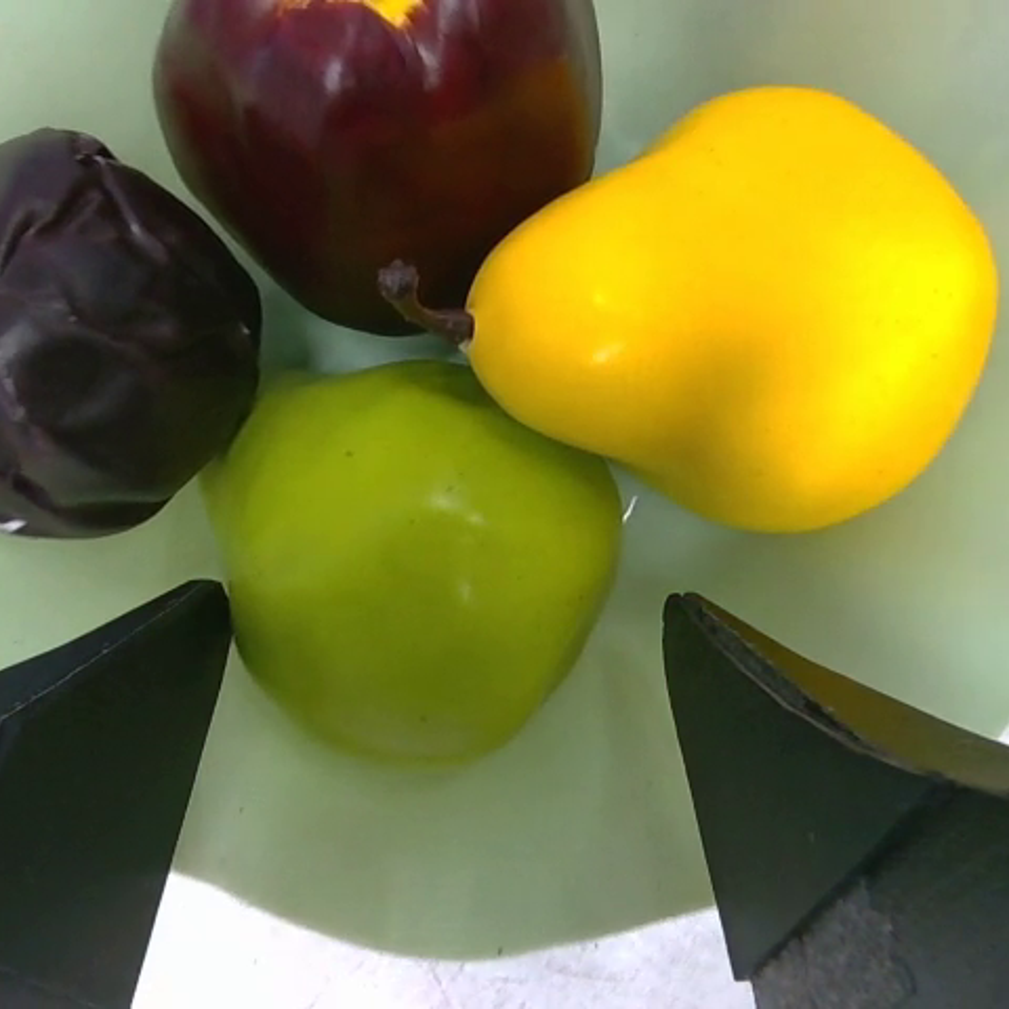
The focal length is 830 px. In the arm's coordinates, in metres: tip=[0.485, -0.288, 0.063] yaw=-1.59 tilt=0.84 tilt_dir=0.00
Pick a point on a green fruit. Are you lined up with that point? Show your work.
Green fruit: at (415, 549)
Spot straight below the gripper: (443, 609)
Offset right in the picture ≈ -0.002 m
Offset up in the picture ≈ 0.013 m
Picture right, in the arm's axes = (cos(yaw), sin(yaw)) = (cos(-1.59), sin(-1.59)) = (-0.019, -1.000)
Picture up, in the arm's axes = (-sin(yaw), cos(yaw)) = (1.000, -0.019)
Move = offset right · picture right + offset up · picture up = -0.002 · (-0.019, -1.000) + 0.013 · (1.000, -0.019) = (0.013, 0.002) m
Target = tip + move = (0.485, -0.288) + (0.013, 0.002) = (0.498, -0.286) m
Length of the move = √(0.013² + 0.002²) = 0.013 m
Lined up (within 0.02 m)? 0.013 < 0.02, so yes
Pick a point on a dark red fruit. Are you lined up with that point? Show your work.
Dark red fruit: at (368, 148)
Spot straight below the gripper: (443, 609)
Offset right in the picture ≈ -0.008 m
Offset up in the picture ≈ 0.067 m
Picture right, in the arm's axes = (cos(yaw), sin(yaw)) = (cos(-1.59), sin(-1.59)) = (-0.019, -1.000)
Picture up, in the arm's axes = (-sin(yaw), cos(yaw)) = (1.000, -0.019)
Move = offset right · picture right + offset up · picture up = -0.008 · (-0.019, -1.000) + 0.067 · (1.000, -0.019) = (0.067, 0.007) m
Target = tip + move = (0.485, -0.288) + (0.067, 0.007) = (0.552, -0.281) m
Length of the move = √(0.067² + 0.007²) = 0.067 m
Lined up (within 0.02 m)? 0.067 ≥ 0.02, so no
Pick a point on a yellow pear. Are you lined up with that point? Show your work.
Yellow pear: at (749, 295)
Spot straight below the gripper: (443, 609)
Offset right in the picture ≈ 0.044 m
Offset up in the picture ≈ 0.050 m
Picture right, in the arm's axes = (cos(yaw), sin(yaw)) = (cos(-1.59), sin(-1.59)) = (-0.019, -1.000)
Picture up, in the arm's axes = (-sin(yaw), cos(yaw)) = (1.000, -0.019)
Move = offset right · picture right + offset up · picture up = 0.044 · (-0.019, -1.000) + 0.050 · (1.000, -0.019) = (0.049, -0.045) m
Target = tip + move = (0.485, -0.288) + (0.049, -0.045) = (0.534, -0.333) m
Length of the move = √(0.049² + (-0.045)²) = 0.067 m
Lined up (within 0.02 m)? 0.067 ≥ 0.02, so no
